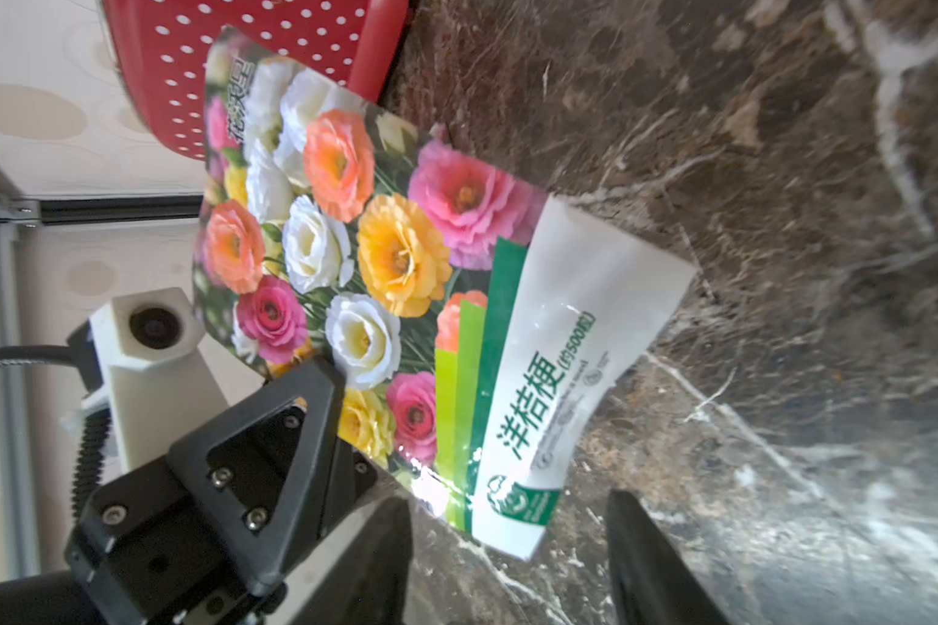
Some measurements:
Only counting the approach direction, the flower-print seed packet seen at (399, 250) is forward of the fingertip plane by 5.2 centimetres.
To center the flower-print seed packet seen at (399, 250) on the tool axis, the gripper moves 3.3 centimetres left and 4.1 centimetres up.
